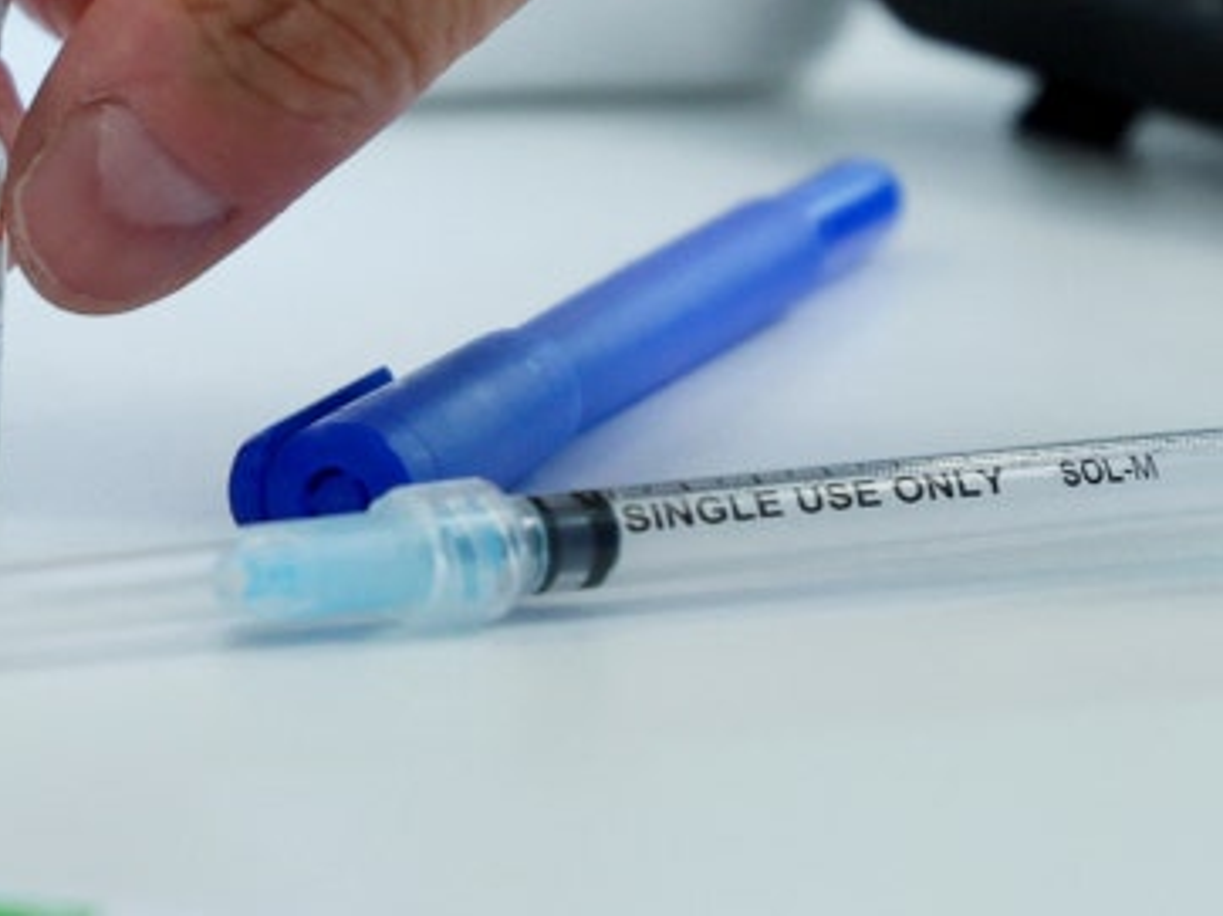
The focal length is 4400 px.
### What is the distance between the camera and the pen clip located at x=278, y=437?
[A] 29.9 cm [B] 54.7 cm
[A] 29.9 cm

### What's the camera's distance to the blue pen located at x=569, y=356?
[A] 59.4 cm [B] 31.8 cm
[B] 31.8 cm

